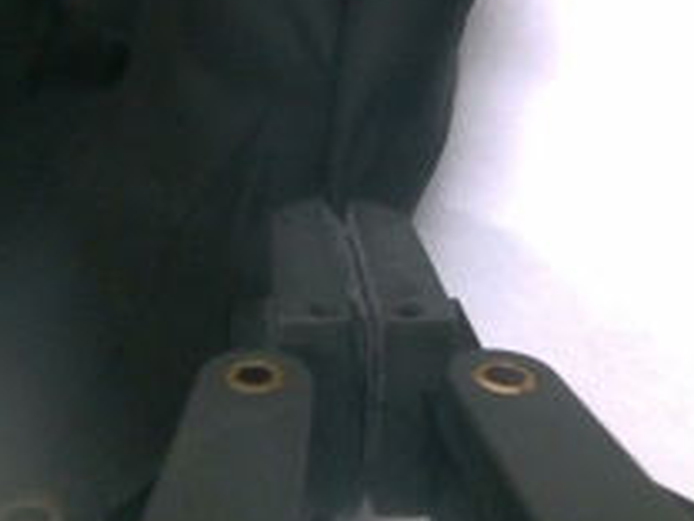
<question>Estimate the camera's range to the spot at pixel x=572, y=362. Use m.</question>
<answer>0.128 m, roughly.</answer>
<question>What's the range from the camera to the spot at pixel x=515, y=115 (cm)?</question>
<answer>I'd say 14.2 cm.</answer>
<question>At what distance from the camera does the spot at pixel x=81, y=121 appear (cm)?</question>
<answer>13.8 cm from the camera.</answer>
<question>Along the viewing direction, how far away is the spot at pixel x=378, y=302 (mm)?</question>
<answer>Roughly 79 mm from the viewpoint.</answer>
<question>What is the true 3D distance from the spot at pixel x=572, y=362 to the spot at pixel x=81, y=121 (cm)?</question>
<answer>approx 10.1 cm</answer>
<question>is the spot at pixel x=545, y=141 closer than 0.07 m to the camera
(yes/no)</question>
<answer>No.</answer>
